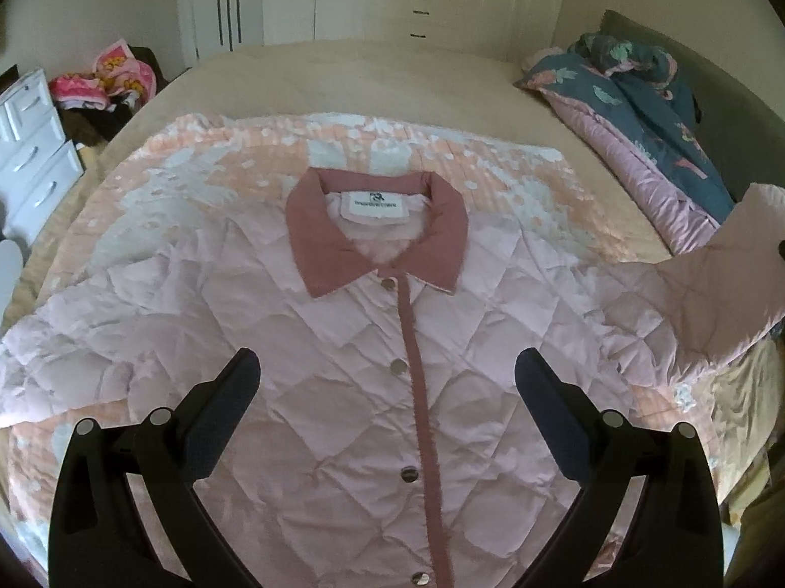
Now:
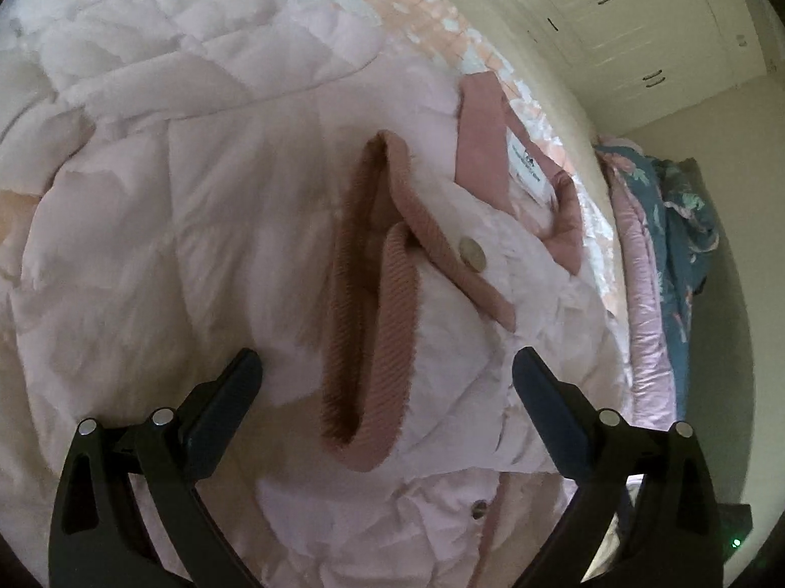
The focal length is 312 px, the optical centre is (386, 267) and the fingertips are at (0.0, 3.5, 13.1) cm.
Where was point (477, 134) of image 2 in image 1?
[303, 234]
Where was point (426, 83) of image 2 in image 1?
[257, 231]
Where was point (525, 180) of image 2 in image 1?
[382, 215]
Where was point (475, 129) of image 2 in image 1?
[301, 231]
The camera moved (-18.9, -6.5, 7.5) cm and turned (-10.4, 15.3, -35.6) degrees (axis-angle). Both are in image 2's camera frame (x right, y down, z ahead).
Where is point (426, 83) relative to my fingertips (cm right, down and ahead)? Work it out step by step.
In image 1: (257, 231)
Lens distortion: too large to triangulate
Depth by eye ≈ 20.9 cm
Right of the camera ≈ 3.1 cm
Down from the camera ≈ -14.3 cm
Offset = (right, down, depth) − fingertips = (3.1, -14.3, 20.9) − (0.0, 3.5, 13.1) = (3.1, -17.8, 7.8) cm
Would closing now pinch that exact spot? no
